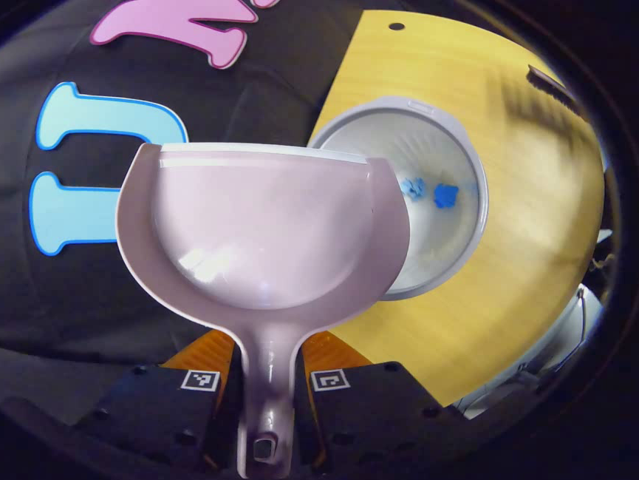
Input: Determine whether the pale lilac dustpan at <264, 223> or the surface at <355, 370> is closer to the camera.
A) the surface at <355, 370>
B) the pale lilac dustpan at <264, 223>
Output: A
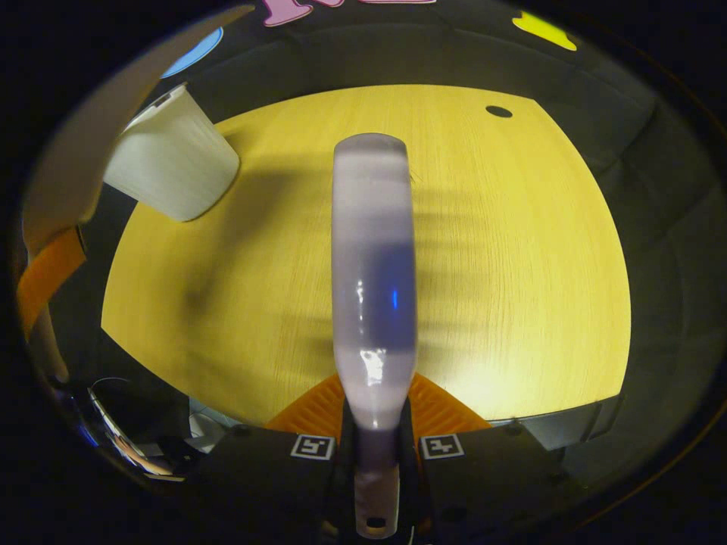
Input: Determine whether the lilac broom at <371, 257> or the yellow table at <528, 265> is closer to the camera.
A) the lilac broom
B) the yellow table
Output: A
